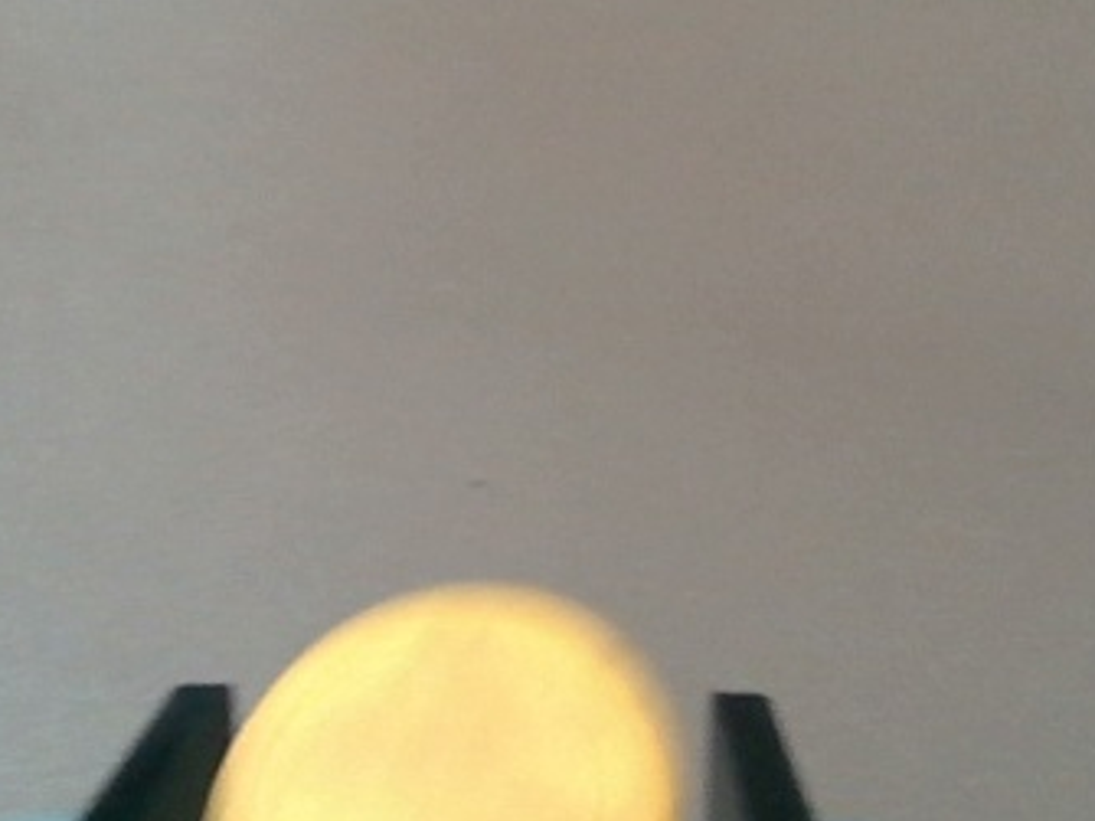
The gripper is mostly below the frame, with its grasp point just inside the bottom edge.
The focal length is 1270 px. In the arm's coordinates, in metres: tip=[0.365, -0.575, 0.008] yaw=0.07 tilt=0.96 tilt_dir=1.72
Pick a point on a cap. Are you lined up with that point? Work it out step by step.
Cap: pixel (442, 819)
Where the gripper would land if it went straight down: (470, 797)
Gap right in the image ≈ 0.005 m, after correcting for the viewing angle (in raw pixels, the point is left of the landing spot)
Gap up in the image ≈ -0.024 m
Image right, in the arm's axes = (cos(yaw), sin(yaw)) = (cos(0.07), sin(0.07)) = (0.998, 0.070)
Image up, in the arm's axes = (-sin(yaw), cos(yaw)) = (-0.070, 0.998)
Move = gap right * image right + gap up * image up = 0.005 * (0.998, 0.070) + (-0.024) * (-0.070, 0.998) = (0.007, -0.024) m
Target = tip + move = (0.365, -0.575) + (0.007, -0.024) = (0.372, -0.599) m
Length of the move = sqrt(0.007^2 + (-0.024)^2) = 0.025 m
Lined up (within 0.02 m)? 0.025 >= 0.02, so no
